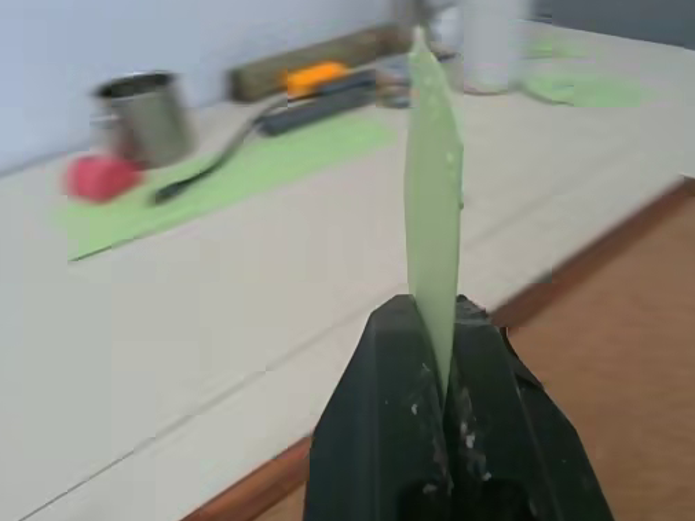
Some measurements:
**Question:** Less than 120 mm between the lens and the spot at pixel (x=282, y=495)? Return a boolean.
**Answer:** False

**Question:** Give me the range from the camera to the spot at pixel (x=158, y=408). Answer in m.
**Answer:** 0.281 m.

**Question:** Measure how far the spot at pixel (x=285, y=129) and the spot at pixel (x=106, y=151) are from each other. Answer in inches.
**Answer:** 6.7 in.

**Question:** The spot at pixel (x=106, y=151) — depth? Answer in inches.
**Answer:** 20.5 in.

